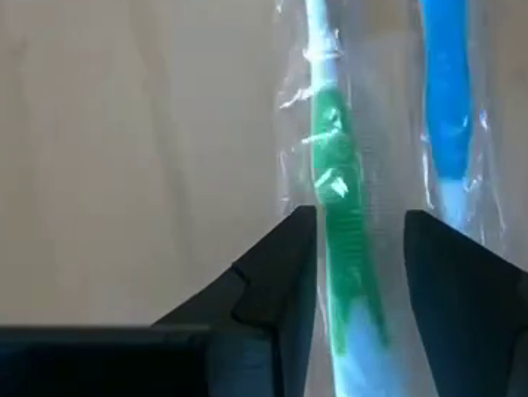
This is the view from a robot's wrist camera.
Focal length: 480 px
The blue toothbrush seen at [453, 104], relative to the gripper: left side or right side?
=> Hmm, right.
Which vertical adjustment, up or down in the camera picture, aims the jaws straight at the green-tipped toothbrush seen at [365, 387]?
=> Shift down, then it points at the green-tipped toothbrush seen at [365, 387].
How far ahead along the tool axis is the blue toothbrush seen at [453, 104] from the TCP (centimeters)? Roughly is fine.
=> About 2 cm.
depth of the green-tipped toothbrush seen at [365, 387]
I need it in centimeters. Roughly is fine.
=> 11 cm from the camera.
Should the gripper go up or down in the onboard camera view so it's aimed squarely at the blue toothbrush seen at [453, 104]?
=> Up, toward the blue toothbrush seen at [453, 104].
